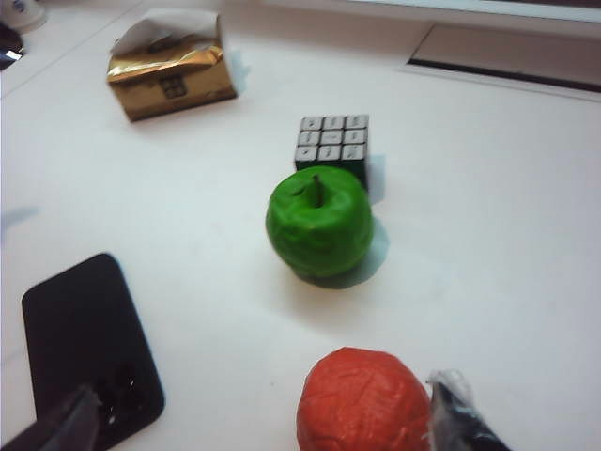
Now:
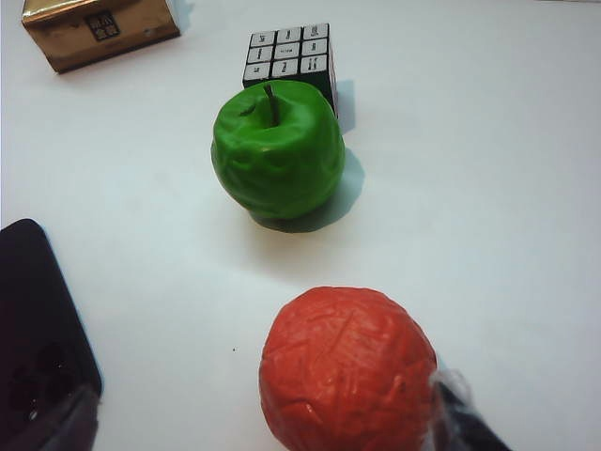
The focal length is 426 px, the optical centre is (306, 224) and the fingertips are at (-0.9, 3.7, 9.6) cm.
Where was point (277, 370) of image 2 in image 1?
[313, 412]
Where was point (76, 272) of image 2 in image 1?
[145, 303]
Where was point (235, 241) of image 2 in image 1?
[278, 291]
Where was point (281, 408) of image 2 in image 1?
[313, 440]
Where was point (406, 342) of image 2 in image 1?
[412, 402]
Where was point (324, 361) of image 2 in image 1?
[349, 410]
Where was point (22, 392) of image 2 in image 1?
[102, 400]
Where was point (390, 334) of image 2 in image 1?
[400, 395]
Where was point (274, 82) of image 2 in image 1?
[320, 168]
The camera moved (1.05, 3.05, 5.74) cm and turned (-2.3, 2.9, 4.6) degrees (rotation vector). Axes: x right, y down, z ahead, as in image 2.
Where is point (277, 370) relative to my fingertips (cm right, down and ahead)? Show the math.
In image 1: (313, 412)
Lens distortion: small
Without the rotation = (313, 412) rotated by (2.3, -2.9, -4.6) degrees = (306, 392)
Parallax in x = 306 - 277 = 29 px
Pixels from centre = 306 - 306 = 0 px
Depth = (focal length × move right - pixels from centre × move ahead) / parallax = (426 × 1.05 - 0 × 5.74) / 29 = (447.3 - 0) / 29 = 447.3 / 29 = 15.4 cm
Right of the camera = (x - centre x) × depth / focal length = (277 - 306) × 15.4 / 426 = -1.0 cm
Down from the camera = (y - centre y) × depth / focal length = (370 - 224) × 15.4 / 426 = 5.3 cm
From the fingertips = (right, down, depth) - fingertips = (-1.0, 5.3, 15.4) - (-0.9, 3.7, 9.6) = (-0.1, 1.6, 5.8) cm
Between the fingers? no
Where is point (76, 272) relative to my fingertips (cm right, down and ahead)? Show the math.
In image 1: (145, 303)
Lens distortion: small
Without the rotation = (145, 303) rotated by (2.3, -2.9, -4.6) degrees = (127, 301)
Parallax in x = 127 - 76 = 51 px
Pixels from centre = 127 - 306 = -179 px
Depth = (focal length × move right - pixels from centre × move ahead) / parallax = (426 × 1.05 - (-179) × 5.74) / 51 = (447.3 - (-1027.46)) / 51 = 1474.76 / 51 = 28.9 cm
Right of the camera ≈ -15.4 cm
Down from the camera ≈ 3.3 cm
From the fingertips = (right, down, depth) - fingertips = (-15.4, 3.3, 28.9) - (-0.9, 3.7, 9.6) = (-14.5, -0.4, 19.3) cm
Between the fingers? no
